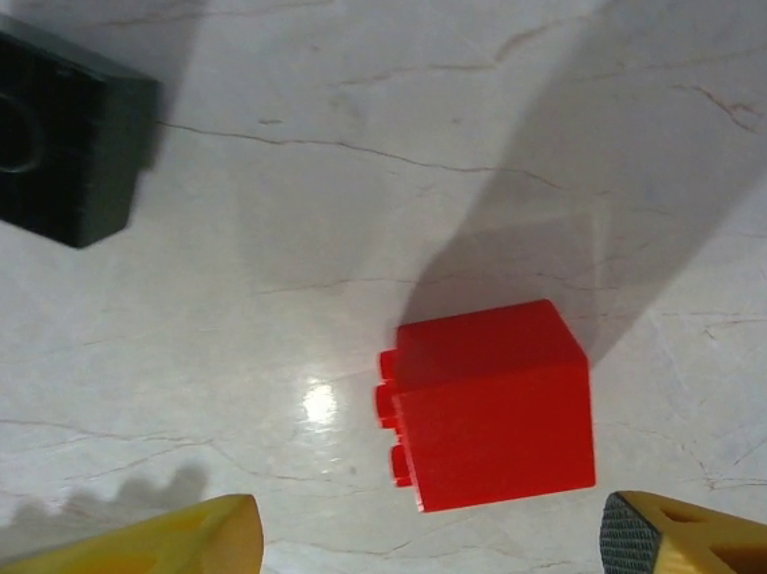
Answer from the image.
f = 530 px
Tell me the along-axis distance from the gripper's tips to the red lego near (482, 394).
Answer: About 1.9 cm
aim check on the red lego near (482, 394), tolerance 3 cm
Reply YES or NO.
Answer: YES
